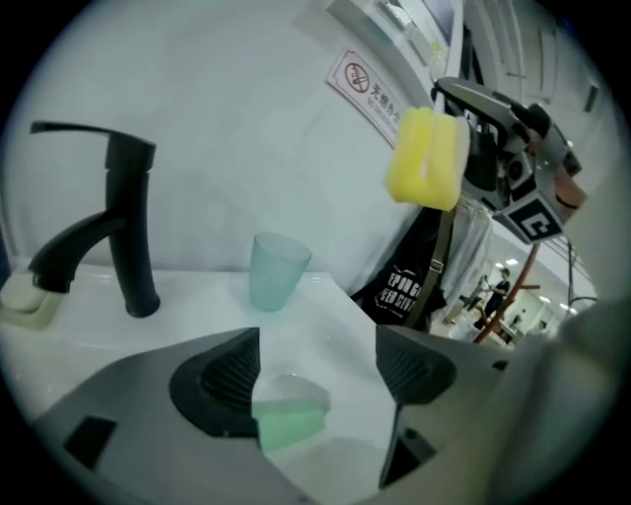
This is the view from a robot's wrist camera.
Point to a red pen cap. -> not in the image
How much further from the lens than pixel (214, 306) is pixel (353, 295), in cm? Leave out the unit. -> 33.4
What's the camera depth reading for the green cup @ (275, 273), in cm? Leave out the unit. -> 17.9
